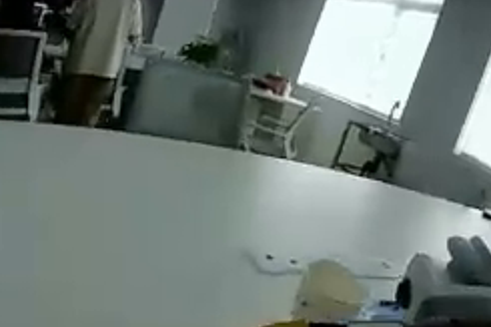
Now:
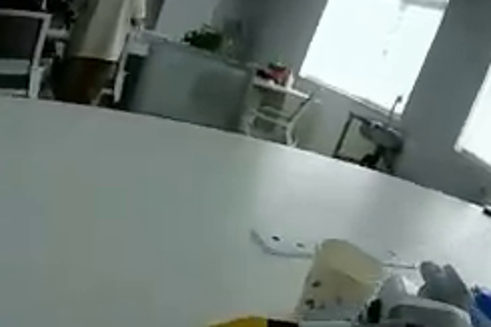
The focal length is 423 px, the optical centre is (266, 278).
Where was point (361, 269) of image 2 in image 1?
[347, 292]
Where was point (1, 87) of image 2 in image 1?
[0, 106]
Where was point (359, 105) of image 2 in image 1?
[357, 111]
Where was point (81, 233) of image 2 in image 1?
[80, 258]
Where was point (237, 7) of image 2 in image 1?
[233, 16]
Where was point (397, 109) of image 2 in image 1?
[396, 114]
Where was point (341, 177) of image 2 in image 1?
[341, 188]
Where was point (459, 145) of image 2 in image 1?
[459, 148]
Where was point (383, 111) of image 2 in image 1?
[382, 116]
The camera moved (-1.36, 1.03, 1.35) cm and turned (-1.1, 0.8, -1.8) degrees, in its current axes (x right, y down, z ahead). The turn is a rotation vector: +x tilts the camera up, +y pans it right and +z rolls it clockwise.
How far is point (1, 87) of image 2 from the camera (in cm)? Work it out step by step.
In image 1: (0, 106)
Lens distortion: too large to triangulate
Estimated depth: about 181.0 cm
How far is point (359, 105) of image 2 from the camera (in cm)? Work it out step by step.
In image 1: (357, 111)
Lens distortion: too large to triangulate
Estimated depth: about 362.5 cm
